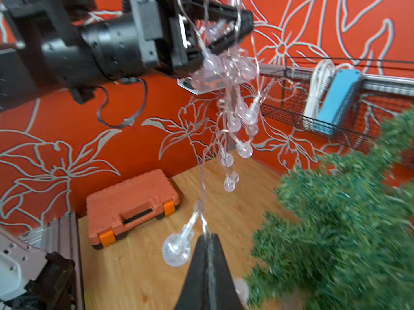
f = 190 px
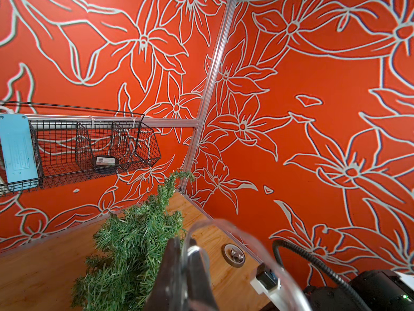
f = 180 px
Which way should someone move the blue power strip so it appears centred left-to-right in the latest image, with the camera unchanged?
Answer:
right
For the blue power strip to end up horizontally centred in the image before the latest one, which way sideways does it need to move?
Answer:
left
